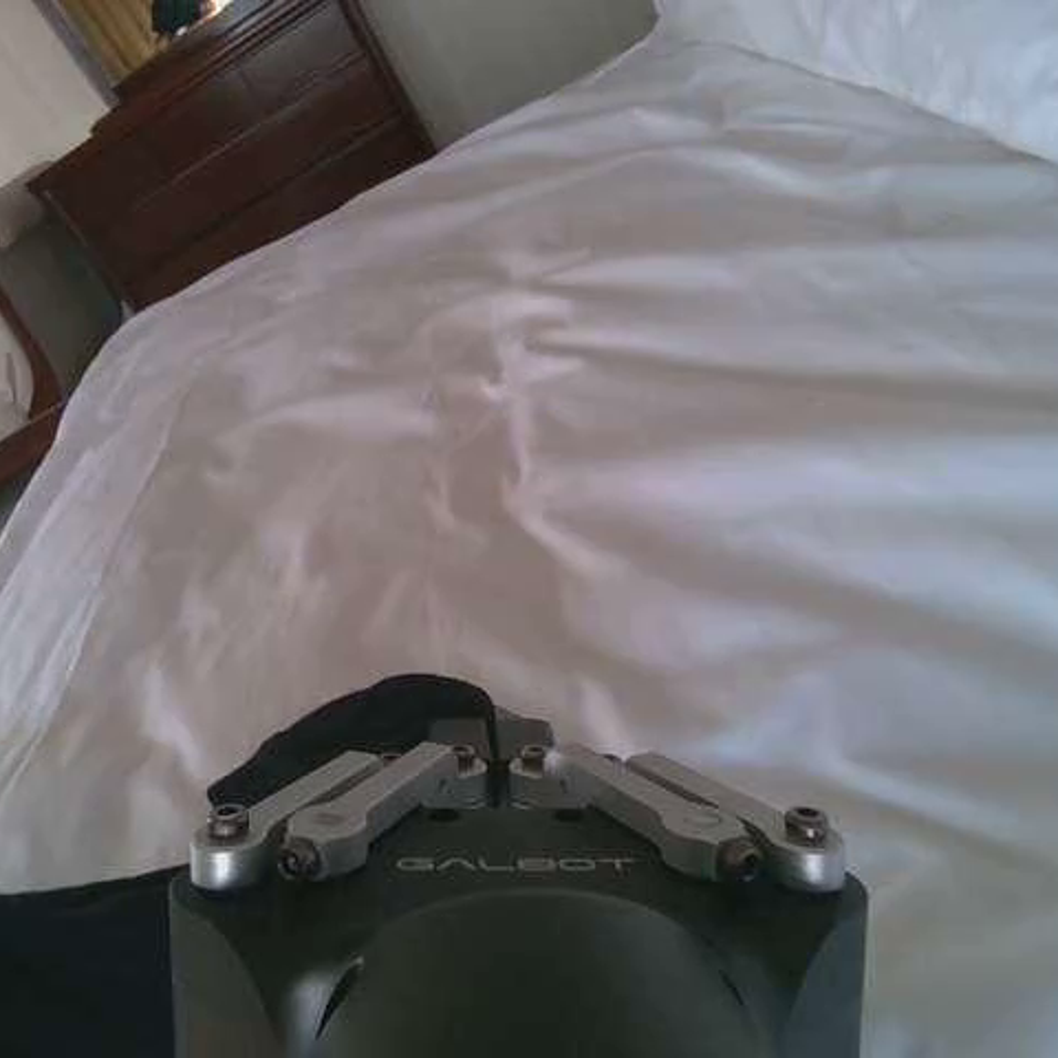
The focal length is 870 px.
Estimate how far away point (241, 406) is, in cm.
89.2
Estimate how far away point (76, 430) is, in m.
1.18
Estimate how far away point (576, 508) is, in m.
0.49
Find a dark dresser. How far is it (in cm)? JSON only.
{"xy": [270, 115], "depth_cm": 258.9}
